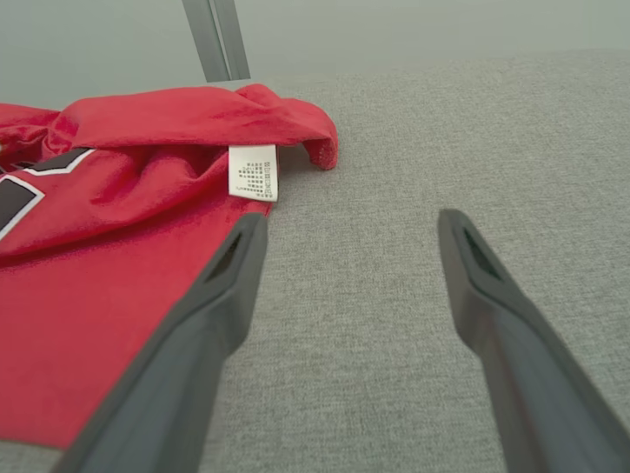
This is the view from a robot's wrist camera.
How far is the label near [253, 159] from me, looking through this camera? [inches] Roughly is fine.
9 in
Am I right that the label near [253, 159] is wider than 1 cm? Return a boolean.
true
